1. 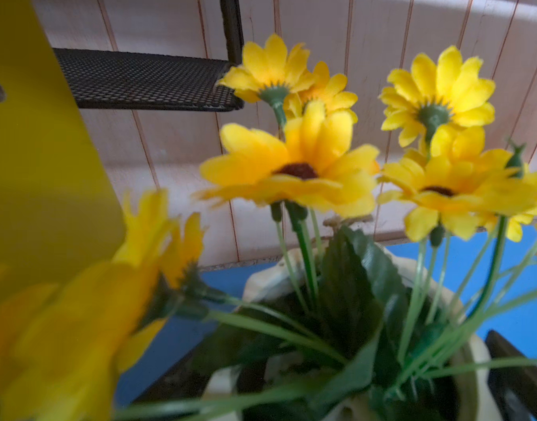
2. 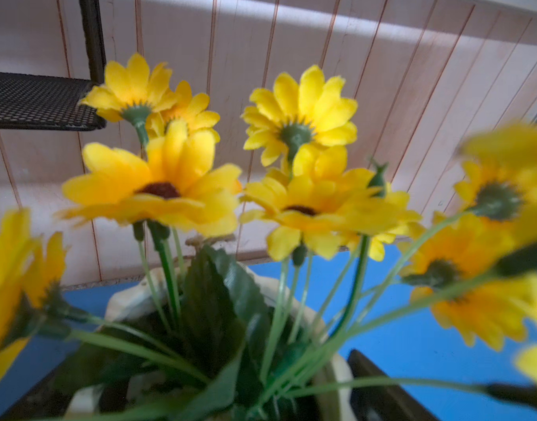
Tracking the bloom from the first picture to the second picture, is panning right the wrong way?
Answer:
Yes.
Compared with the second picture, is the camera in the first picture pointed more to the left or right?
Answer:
Left.
